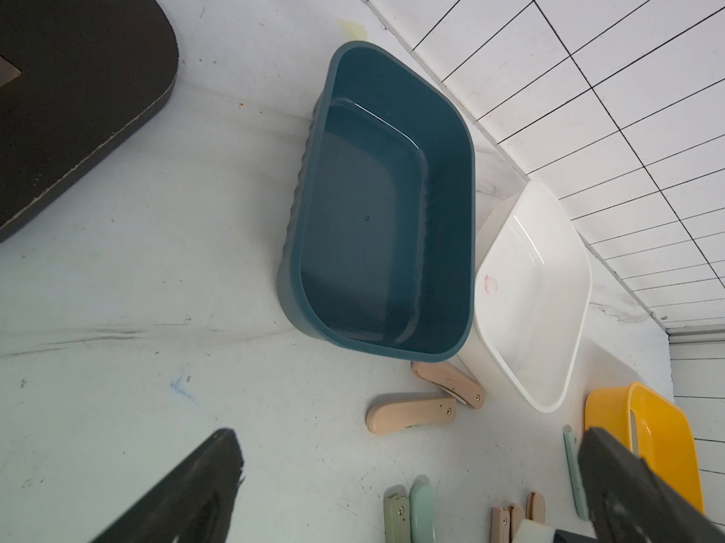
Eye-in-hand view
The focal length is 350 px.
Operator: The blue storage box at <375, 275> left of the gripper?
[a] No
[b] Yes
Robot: [b] Yes
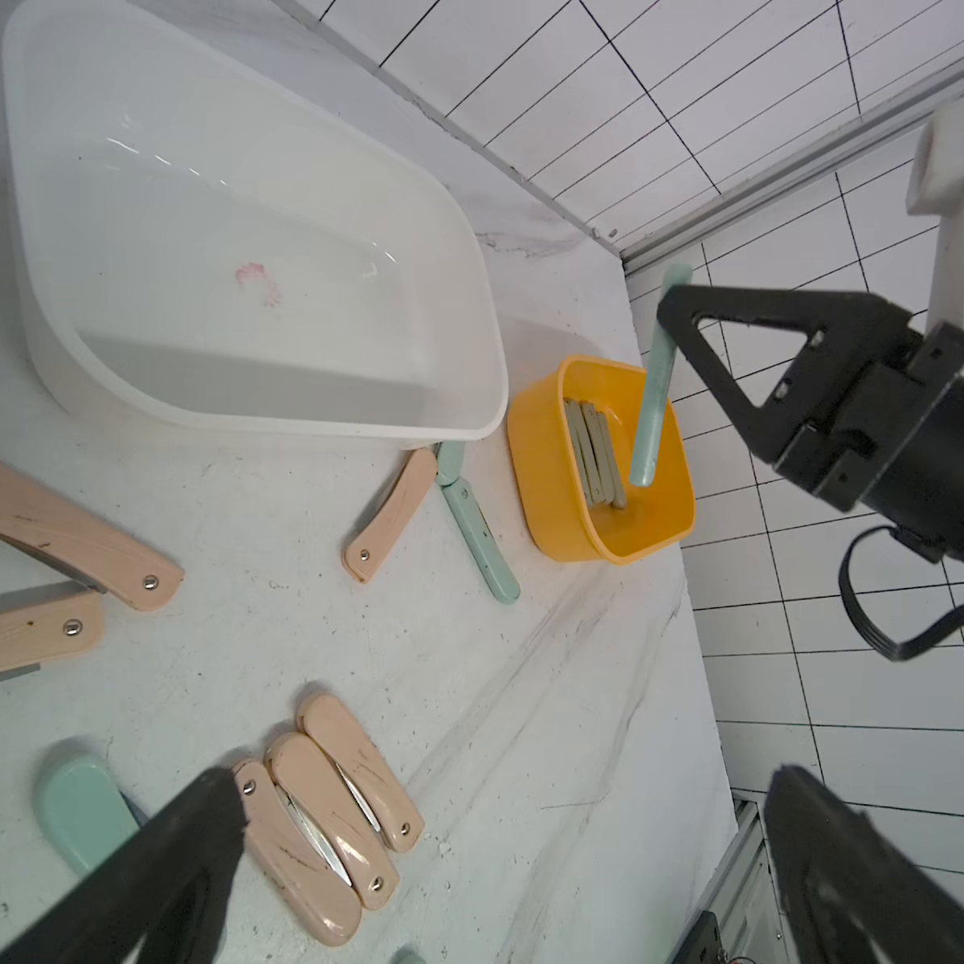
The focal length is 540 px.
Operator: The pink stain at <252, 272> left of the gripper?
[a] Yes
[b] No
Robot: [a] Yes
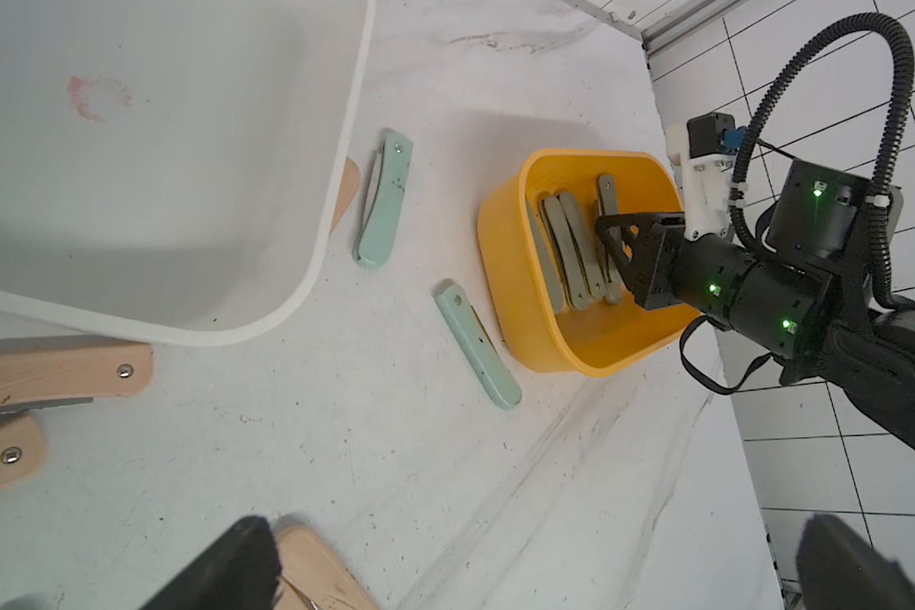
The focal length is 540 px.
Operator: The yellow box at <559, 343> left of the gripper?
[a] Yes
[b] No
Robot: [b] No
